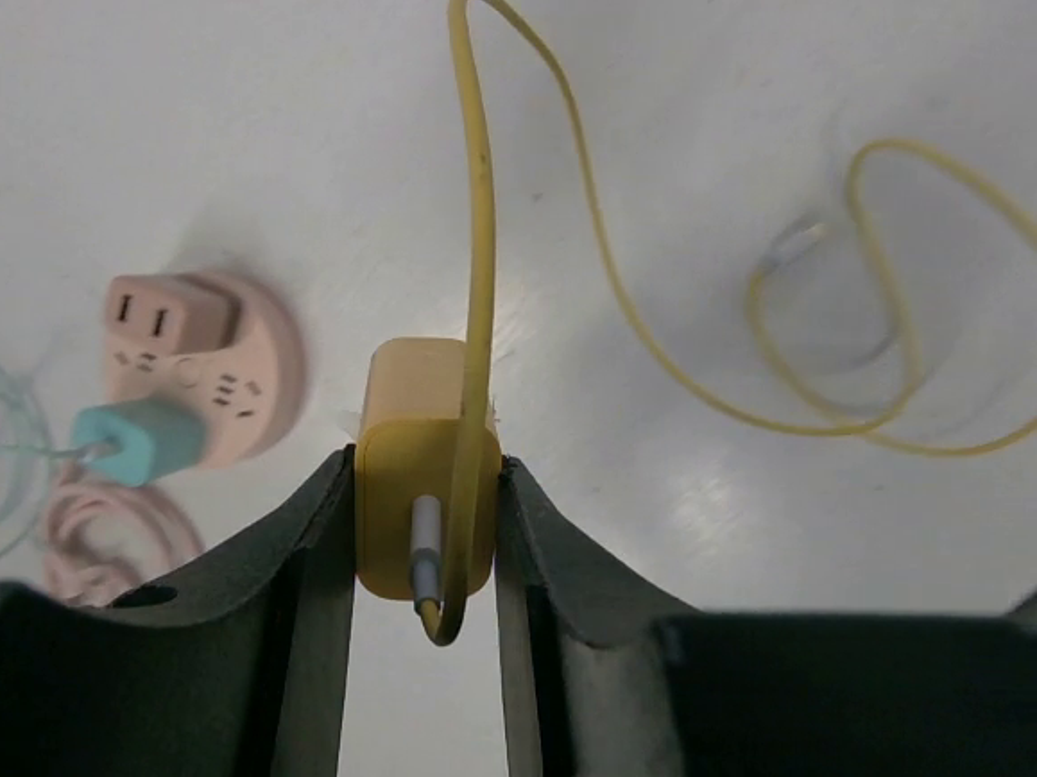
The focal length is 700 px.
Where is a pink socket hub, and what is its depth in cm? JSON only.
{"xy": [206, 342], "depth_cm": 33.1}
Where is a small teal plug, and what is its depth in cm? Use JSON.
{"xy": [160, 437], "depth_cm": 32.3}
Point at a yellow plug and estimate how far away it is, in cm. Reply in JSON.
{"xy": [405, 446], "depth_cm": 12.8}
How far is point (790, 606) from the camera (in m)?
0.327
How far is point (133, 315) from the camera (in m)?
0.314
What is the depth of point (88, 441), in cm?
31.0
